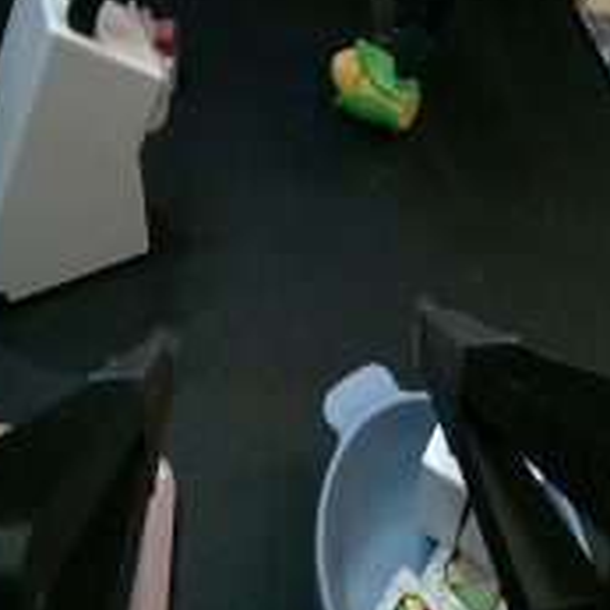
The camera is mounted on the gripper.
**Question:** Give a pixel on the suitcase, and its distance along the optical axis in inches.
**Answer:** Not visible.

**Question:** What's the range from the camera to pixel x=142, y=326 in inches? Leave out the unit.
**Answer:** 13.8

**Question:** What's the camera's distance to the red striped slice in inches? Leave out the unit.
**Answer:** Red striped slice not found.

